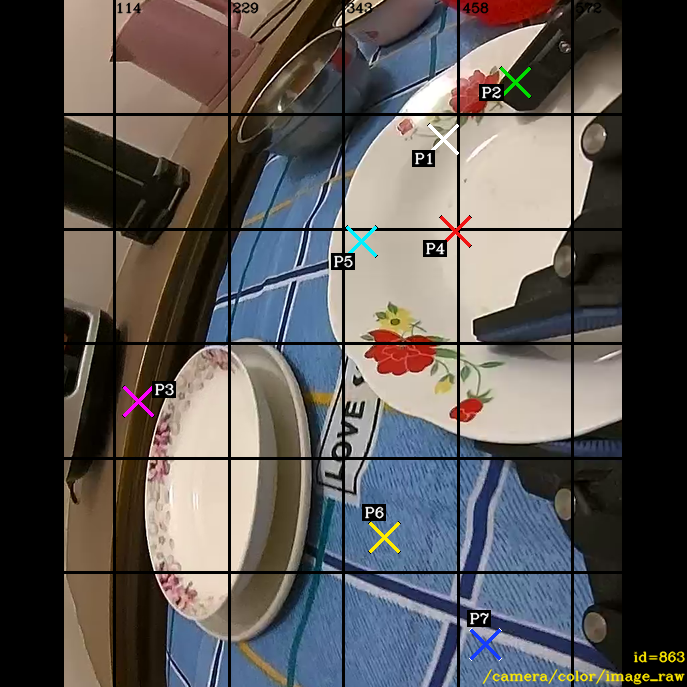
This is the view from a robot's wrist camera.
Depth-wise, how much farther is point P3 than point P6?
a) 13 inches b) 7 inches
b
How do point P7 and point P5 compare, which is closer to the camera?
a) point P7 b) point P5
a
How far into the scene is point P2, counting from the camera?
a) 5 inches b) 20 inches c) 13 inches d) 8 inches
a
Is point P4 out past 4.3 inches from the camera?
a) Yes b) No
a
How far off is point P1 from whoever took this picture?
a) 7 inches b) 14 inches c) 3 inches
a
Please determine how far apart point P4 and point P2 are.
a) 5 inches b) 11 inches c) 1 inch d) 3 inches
d
